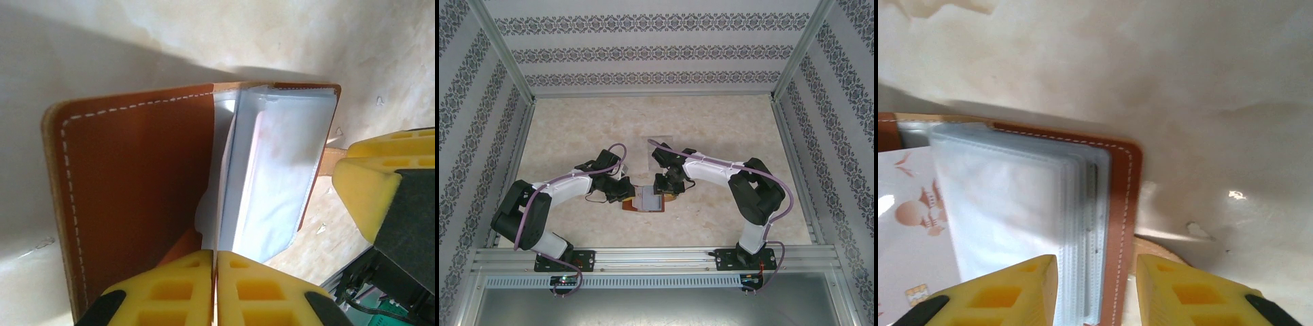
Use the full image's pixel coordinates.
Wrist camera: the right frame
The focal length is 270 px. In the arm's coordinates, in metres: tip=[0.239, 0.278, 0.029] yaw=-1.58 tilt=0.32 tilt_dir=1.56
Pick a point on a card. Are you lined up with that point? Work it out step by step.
Card: at (905, 224)
Going straight down, the gripper lands at: (1109, 238)
Gap right in the image ≈ -0.081 m
Gap up in the image ≈ 0.003 m
Image right, in the arm's axes = (cos(yaw), sin(yaw)) = (cos(-1.58), sin(-1.58)) = (-0.009, -1.000)
Image up, in the arm's axes = (-sin(yaw), cos(yaw)) = (1.000, -0.009)
Move = gap right * image right + gap up * image up = -0.081 * (-0.009, -1.000) + 0.003 * (1.000, -0.009) = (0.004, 0.081) m
Target = tip + move = (0.239, 0.278) + (0.004, 0.081) = (0.243, 0.359) m
Distance to move = sqrt(0.004^2 + 0.081^2) = 0.081 m
Lined up (within 0.02 m)? 0.081 >= 0.02, so no
